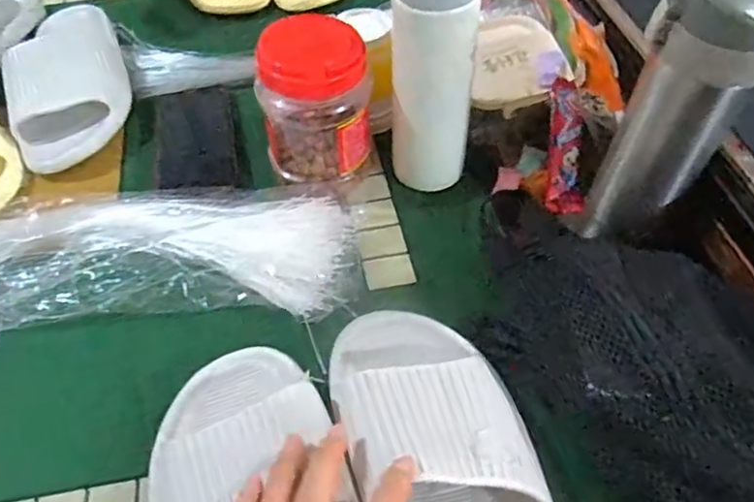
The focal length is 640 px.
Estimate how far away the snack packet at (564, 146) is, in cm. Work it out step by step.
Opposite edges: (564, 78), (564, 215)
Real span across the view ≈ 11.7 cm
Apparent span = 215 − 78 = 137 px
Distance = focal length × real span ÷ apparent span = 640 × 11.7 ÷ 137 = 54.7 cm
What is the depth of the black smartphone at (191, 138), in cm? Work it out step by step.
Opposite edges: (197, 90), (197, 187)
Real span across the view ≈ 9.5 cm
Apparent span = 187 − 90 = 97 px
Distance = focal length × real span ÷ apparent span = 640 × 9.5 ÷ 97 = 62.7 cm
